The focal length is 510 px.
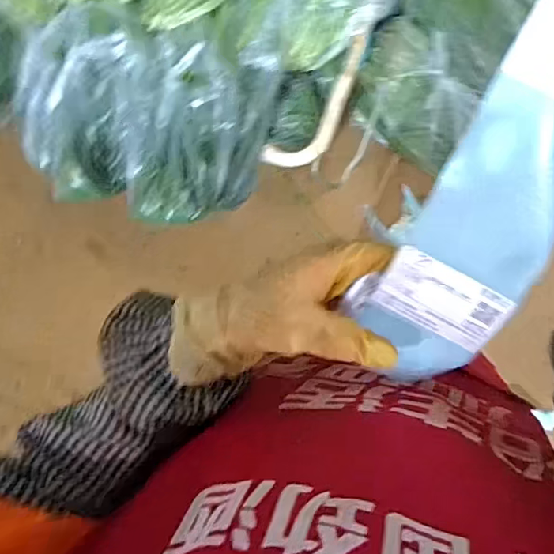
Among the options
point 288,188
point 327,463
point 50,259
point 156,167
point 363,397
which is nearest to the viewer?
point 327,463

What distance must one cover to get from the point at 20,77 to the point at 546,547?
1036 millimetres

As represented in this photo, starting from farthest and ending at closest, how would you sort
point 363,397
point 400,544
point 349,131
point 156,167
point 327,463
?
point 349,131, point 156,167, point 363,397, point 327,463, point 400,544

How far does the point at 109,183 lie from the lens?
90.8 cm

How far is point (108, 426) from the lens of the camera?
32.4 cm

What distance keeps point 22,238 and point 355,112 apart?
0.976m

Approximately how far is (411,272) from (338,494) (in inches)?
4.90

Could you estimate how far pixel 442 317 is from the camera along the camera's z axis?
0.996 ft

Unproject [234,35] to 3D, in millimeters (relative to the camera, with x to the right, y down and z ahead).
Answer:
(-75, -425, 866)

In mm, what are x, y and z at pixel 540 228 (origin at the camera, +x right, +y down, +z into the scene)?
(142, -26, 256)

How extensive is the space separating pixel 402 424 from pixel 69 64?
2.809ft

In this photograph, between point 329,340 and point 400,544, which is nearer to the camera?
point 400,544

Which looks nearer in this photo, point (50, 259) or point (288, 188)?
point (288, 188)

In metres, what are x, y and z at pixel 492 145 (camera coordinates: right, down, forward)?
(0.110, -0.067, 0.242)

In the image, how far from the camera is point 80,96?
0.881 metres

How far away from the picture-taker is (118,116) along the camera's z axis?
0.893 meters

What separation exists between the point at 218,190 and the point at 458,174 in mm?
641

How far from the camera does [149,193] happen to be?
843mm

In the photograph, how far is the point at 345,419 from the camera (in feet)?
0.989

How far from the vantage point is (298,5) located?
2.913 ft

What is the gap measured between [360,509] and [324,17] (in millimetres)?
883

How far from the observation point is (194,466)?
288 mm

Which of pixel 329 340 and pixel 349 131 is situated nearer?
pixel 329 340
